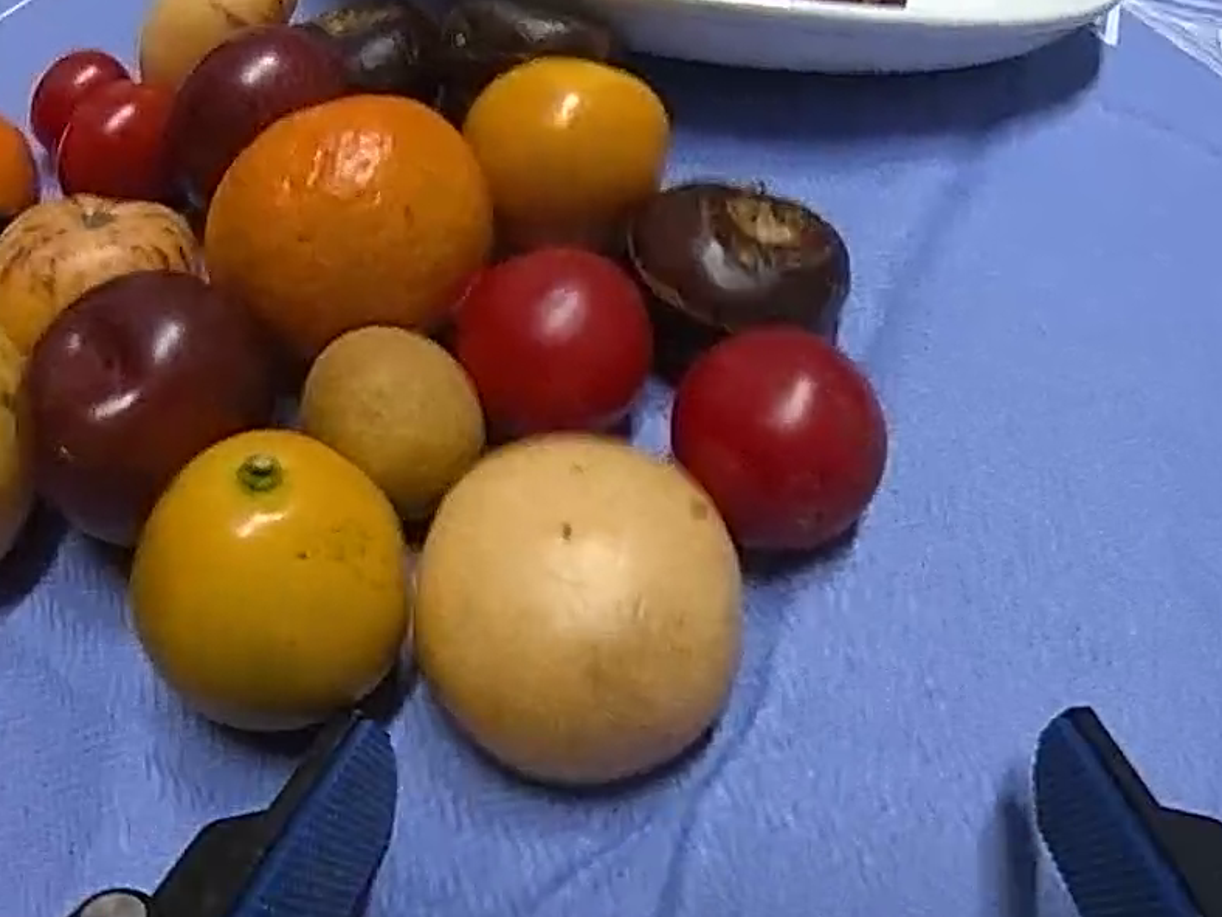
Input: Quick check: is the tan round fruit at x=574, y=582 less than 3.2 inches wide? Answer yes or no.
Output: yes
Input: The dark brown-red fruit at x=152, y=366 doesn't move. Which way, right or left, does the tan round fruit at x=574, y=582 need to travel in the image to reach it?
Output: left
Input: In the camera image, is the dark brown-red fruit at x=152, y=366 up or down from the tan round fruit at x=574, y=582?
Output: up
